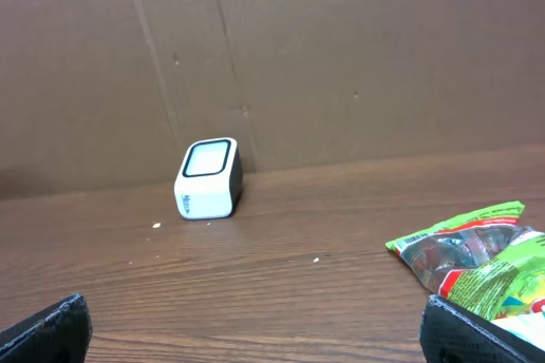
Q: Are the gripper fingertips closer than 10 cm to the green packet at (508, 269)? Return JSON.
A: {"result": false}
